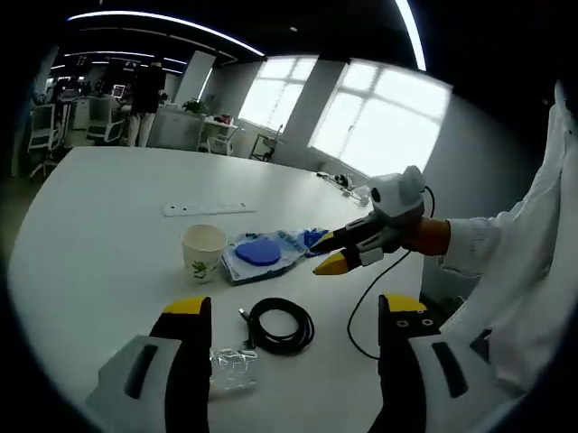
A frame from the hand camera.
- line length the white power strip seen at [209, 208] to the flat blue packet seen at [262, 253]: 21.0cm
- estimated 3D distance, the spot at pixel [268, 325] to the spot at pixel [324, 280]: 19.8cm
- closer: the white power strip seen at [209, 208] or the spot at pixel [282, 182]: the white power strip seen at [209, 208]
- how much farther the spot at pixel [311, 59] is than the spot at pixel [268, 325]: 252.6cm
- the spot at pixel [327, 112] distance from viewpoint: 269.9cm
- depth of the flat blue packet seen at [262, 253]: 39.9cm
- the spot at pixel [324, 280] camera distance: 42.4cm
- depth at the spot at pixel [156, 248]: 28.5cm
